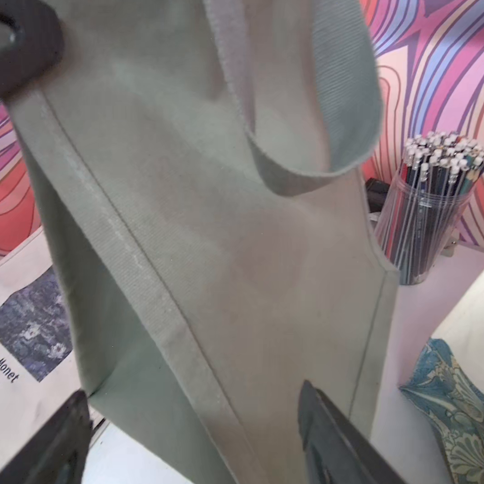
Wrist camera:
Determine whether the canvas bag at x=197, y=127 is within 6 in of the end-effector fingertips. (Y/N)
Y.
